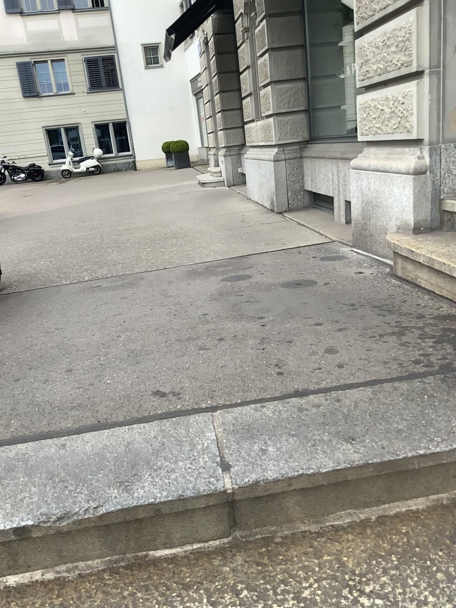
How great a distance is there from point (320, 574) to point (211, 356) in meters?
0.92

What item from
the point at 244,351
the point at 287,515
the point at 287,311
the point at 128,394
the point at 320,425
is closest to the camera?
the point at 287,515

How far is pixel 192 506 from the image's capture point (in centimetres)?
115

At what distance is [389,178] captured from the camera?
285 cm

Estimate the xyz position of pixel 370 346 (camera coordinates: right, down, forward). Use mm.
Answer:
(508, 175, 1785)

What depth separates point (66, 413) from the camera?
1548mm

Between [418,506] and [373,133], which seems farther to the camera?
[373,133]

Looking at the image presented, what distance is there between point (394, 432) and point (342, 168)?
10.8ft

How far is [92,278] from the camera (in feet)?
12.2

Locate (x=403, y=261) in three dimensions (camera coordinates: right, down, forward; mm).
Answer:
(906, -185, 2584)

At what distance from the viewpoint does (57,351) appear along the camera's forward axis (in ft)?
7.00

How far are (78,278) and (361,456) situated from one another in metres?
3.02

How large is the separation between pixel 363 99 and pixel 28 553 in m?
2.94

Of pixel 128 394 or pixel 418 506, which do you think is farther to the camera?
pixel 128 394

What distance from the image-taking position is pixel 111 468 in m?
1.24

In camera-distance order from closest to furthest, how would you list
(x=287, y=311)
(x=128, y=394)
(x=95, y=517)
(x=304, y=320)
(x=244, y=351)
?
(x=95, y=517) < (x=128, y=394) < (x=244, y=351) < (x=304, y=320) < (x=287, y=311)

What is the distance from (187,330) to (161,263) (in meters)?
1.74

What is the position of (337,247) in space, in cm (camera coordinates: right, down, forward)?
(81, -37, 369)

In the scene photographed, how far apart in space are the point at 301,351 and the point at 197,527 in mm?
792

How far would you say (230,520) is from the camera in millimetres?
1210

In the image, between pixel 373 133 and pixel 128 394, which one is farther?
pixel 373 133

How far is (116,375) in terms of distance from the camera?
5.91ft

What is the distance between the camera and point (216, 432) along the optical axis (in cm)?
135
